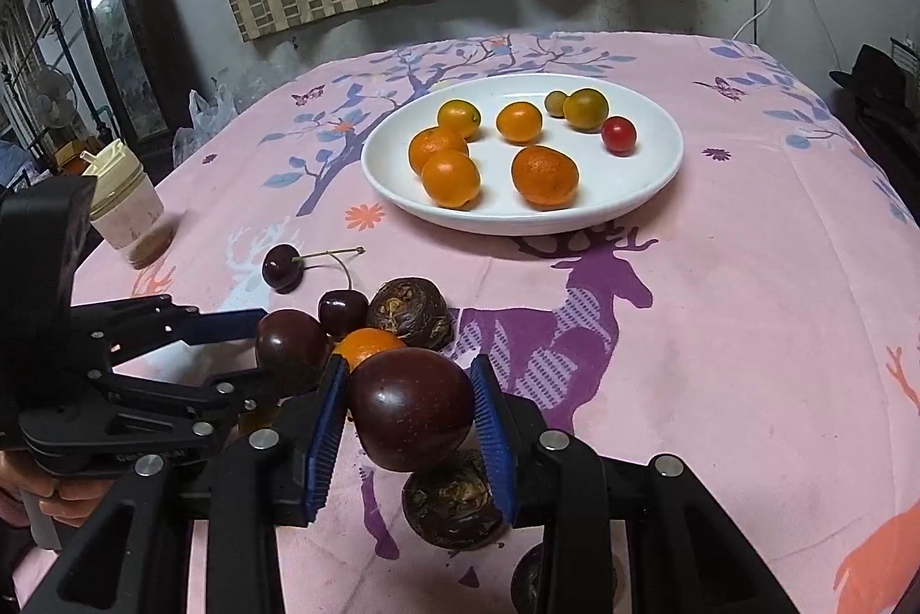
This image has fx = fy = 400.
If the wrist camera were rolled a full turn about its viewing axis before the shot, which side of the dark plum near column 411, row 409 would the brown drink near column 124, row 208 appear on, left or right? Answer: left
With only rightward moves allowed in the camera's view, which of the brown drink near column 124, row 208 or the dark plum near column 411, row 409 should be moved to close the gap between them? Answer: the brown drink
